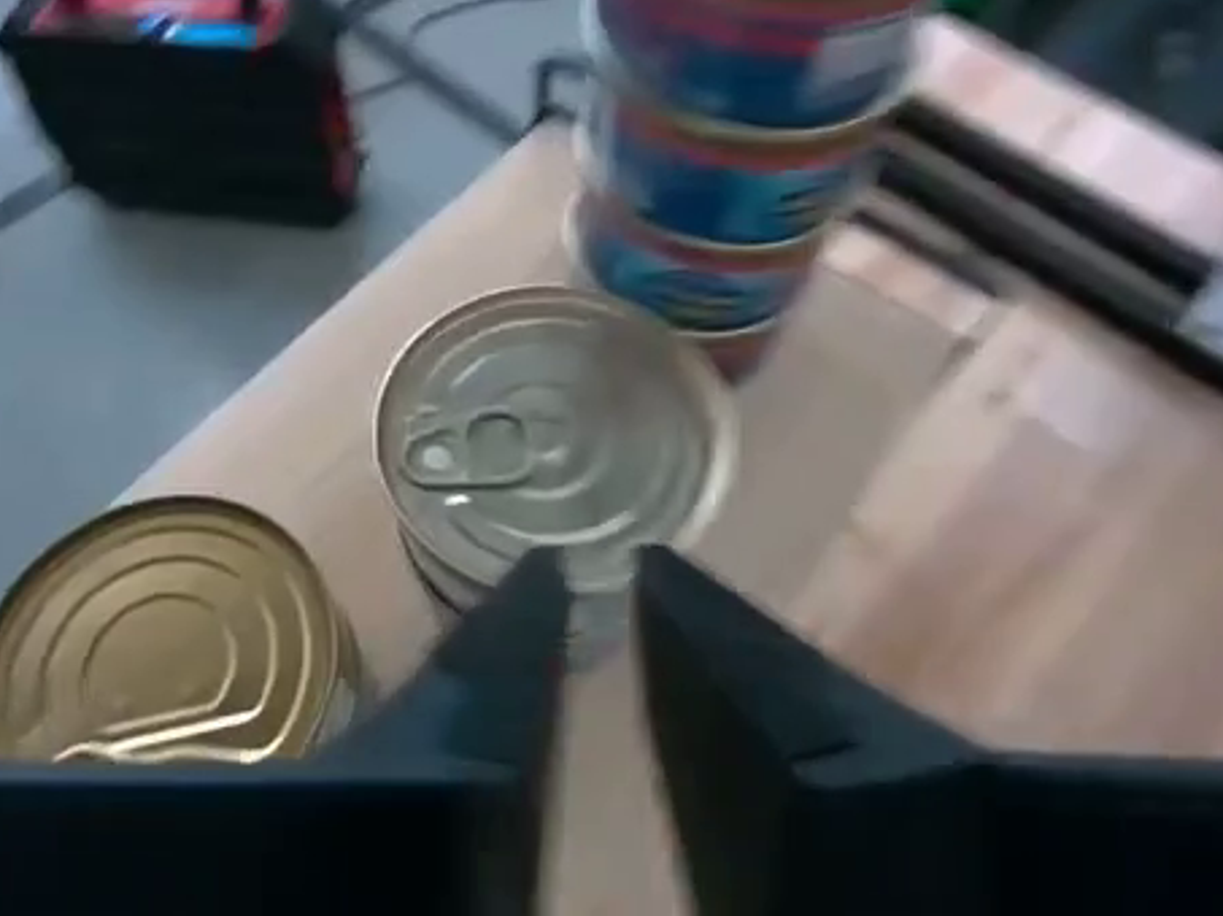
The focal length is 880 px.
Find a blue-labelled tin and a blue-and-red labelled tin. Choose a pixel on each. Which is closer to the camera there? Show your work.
Blue-labelled tin: at (727, 185), depth: about 22.4 cm
Blue-and-red labelled tin: at (757, 47), depth: about 18.6 cm
Depths: 18.6 < 22.4
Closer to the camera: blue-and-red labelled tin
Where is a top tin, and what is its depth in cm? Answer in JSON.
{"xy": [157, 649], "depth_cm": 20.3}
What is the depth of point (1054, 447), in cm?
47.7
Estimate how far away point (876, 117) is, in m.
0.215
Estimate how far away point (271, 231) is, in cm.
167.5
